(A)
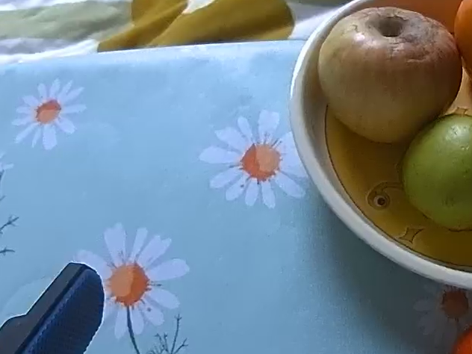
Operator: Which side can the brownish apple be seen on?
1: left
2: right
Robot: 2
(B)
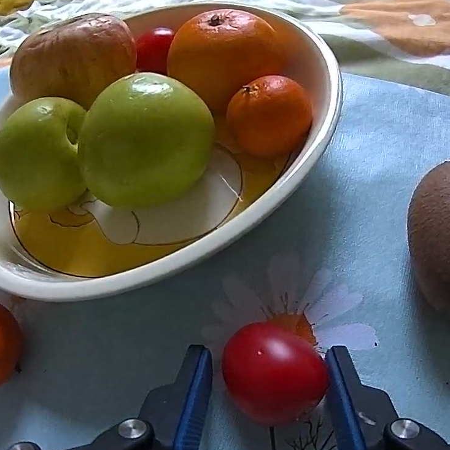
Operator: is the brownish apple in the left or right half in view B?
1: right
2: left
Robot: 2
